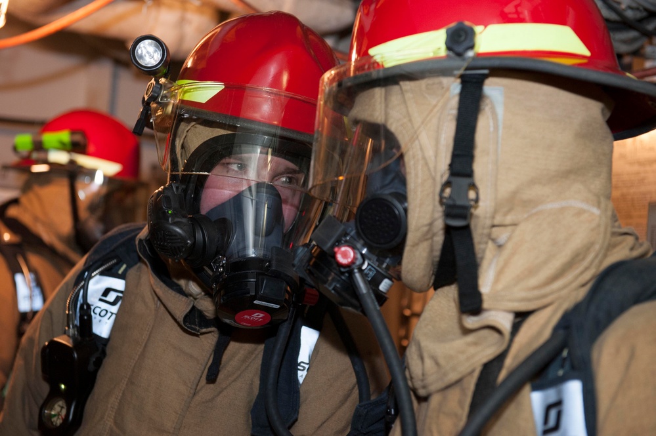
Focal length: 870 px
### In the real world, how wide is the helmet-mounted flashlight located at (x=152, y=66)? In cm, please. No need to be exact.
~4 centimeters.

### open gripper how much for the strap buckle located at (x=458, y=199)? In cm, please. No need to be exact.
~3 centimeters.

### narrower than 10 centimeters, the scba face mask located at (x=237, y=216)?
No.

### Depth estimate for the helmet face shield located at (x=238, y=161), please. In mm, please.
~992 millimeters.

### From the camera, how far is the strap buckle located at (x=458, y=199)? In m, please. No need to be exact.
~0.77 meters.

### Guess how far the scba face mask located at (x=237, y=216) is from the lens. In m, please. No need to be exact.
~0.98 meters.

